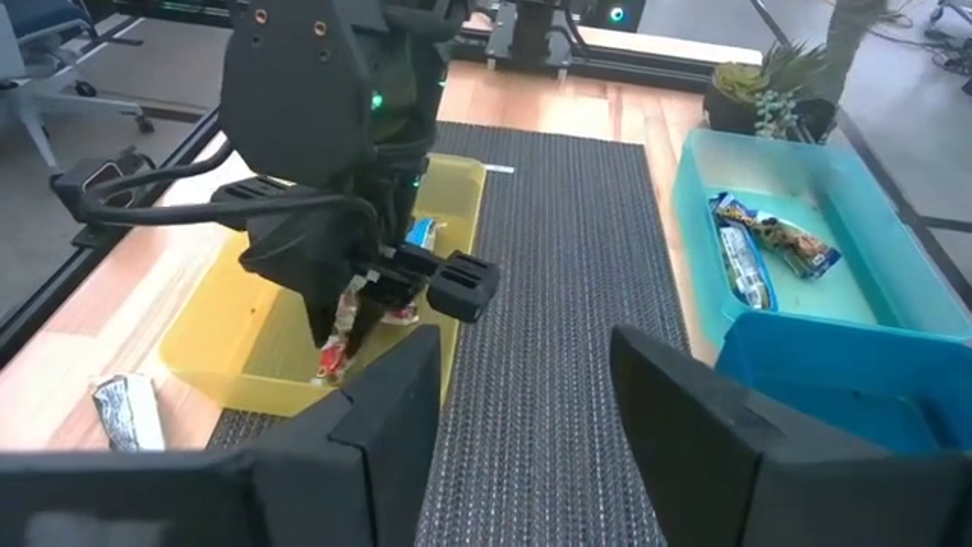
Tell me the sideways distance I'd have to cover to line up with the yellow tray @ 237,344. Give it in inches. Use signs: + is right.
-8.0
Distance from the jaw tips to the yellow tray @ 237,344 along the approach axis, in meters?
0.238
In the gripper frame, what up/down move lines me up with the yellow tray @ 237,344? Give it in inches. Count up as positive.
-5.2
